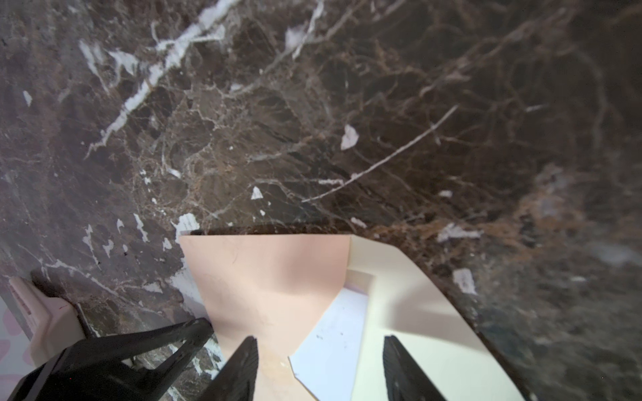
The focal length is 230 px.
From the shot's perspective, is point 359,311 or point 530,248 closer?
point 530,248

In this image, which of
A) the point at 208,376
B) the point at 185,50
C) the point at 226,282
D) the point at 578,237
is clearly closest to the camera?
the point at 578,237

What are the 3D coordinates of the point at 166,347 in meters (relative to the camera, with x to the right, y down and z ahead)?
(-0.136, 0.122, 0.200)

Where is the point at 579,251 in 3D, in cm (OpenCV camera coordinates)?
(8.3, 1.5, 7.1)

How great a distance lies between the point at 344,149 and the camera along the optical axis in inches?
3.47

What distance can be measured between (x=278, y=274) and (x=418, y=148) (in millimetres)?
88

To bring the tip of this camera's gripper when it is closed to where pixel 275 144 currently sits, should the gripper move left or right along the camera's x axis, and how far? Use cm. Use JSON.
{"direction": "left", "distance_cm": 1.8}

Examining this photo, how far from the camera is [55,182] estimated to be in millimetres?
179

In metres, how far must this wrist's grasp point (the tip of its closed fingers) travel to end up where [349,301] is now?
0.021

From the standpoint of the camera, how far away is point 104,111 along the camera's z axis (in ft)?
0.432

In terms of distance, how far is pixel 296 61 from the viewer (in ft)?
0.277

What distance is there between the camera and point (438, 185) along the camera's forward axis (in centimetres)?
8.0

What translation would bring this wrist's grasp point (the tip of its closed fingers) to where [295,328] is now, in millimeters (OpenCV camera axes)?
(-13, 17, 33)

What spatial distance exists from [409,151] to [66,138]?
0.220 meters

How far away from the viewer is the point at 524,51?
0.203ft

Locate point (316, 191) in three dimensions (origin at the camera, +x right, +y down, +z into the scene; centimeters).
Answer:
(-0.1, -0.4, 9.8)

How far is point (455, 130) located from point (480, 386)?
104 millimetres

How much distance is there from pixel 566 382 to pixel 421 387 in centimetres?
7.0

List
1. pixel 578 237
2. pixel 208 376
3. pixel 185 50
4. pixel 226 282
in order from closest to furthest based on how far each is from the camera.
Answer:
pixel 578 237 → pixel 185 50 → pixel 226 282 → pixel 208 376

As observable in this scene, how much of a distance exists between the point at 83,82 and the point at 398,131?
0.177 metres

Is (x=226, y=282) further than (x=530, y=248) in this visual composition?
Yes

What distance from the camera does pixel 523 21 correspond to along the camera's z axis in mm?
60

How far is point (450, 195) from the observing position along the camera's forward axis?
0.261ft

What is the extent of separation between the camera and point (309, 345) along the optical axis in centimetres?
12.7

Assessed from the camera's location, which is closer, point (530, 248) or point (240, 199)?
point (530, 248)

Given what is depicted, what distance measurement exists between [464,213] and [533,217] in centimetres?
1.9

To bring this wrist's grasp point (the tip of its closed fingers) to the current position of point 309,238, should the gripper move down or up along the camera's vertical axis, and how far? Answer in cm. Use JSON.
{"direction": "up", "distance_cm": 3.4}
